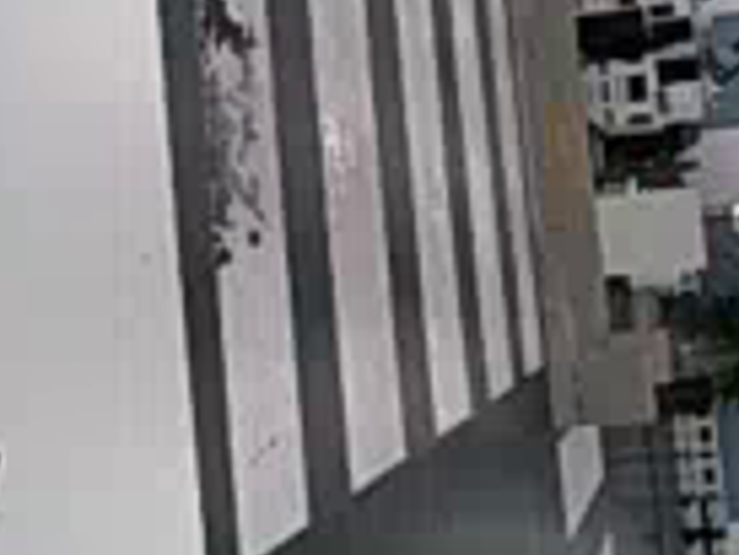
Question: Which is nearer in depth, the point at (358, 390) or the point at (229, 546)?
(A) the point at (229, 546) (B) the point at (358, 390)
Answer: A

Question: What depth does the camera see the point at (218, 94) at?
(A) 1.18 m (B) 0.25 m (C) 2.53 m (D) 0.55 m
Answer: C

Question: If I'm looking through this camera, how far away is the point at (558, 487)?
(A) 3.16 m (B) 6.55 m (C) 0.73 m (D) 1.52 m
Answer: B

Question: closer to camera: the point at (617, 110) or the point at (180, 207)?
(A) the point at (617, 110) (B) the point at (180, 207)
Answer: B

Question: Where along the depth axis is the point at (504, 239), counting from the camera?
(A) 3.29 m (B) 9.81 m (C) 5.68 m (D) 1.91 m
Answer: C

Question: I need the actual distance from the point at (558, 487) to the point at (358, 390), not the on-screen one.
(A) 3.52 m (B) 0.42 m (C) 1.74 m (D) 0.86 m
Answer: A

